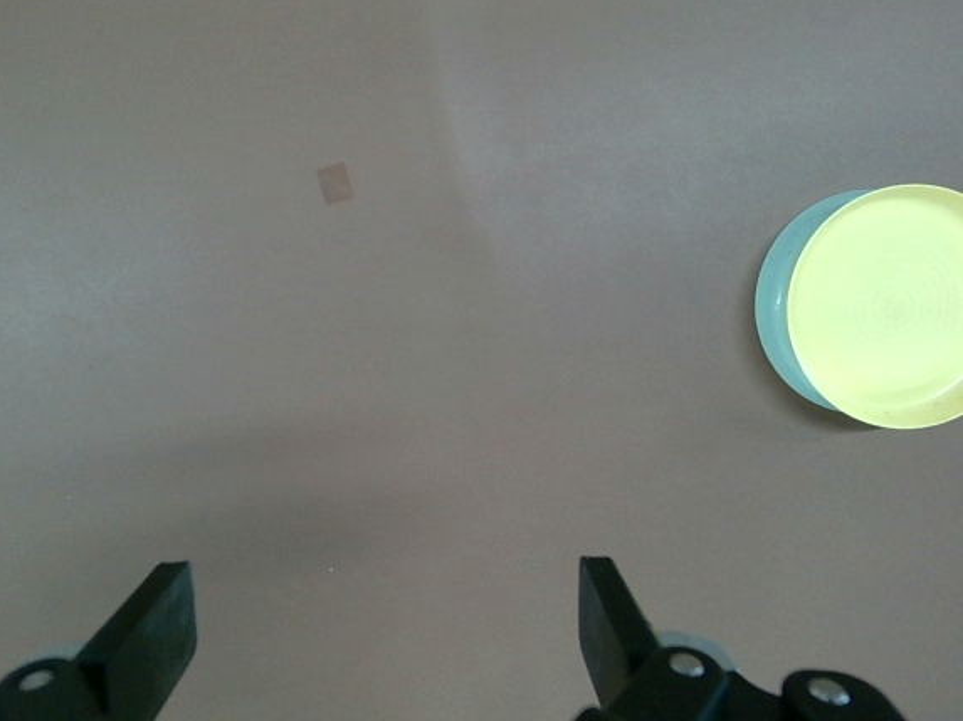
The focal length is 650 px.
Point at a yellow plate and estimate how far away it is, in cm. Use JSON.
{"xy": [874, 293], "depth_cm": 51.4}
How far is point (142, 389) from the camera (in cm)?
53.7
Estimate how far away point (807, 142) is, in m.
0.517
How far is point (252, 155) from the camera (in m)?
0.524
